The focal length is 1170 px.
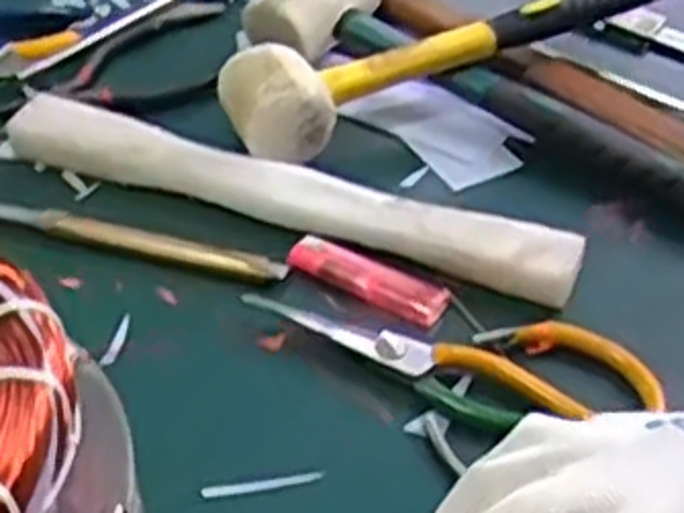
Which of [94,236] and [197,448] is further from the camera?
[94,236]

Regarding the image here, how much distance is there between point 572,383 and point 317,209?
151 mm

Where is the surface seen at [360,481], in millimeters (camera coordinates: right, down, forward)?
(7, 92, 473)

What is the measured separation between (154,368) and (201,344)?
24 millimetres

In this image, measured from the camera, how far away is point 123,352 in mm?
530

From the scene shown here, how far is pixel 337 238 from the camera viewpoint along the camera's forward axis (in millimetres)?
569

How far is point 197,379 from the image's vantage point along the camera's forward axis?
1.691 feet

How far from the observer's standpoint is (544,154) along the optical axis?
62.6 cm

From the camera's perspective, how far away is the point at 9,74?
0.664m

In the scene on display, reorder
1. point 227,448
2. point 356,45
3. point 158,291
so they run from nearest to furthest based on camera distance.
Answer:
point 227,448, point 158,291, point 356,45

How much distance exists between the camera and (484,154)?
2.096 feet

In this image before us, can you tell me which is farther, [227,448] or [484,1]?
[484,1]

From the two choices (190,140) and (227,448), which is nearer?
(227,448)

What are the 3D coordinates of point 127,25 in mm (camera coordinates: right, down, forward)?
(-124, -133, 698)

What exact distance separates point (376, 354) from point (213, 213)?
133 mm

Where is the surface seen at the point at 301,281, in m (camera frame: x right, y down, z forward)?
(-0.019, 0.012, 0.552)

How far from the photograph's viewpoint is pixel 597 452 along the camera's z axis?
0.217 meters

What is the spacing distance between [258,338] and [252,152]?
118 millimetres

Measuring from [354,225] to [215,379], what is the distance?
107 millimetres

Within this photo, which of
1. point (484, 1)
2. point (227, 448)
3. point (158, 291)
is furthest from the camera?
point (484, 1)

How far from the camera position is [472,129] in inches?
25.46

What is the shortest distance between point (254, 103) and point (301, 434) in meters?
0.190

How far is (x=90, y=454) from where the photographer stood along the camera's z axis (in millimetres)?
315
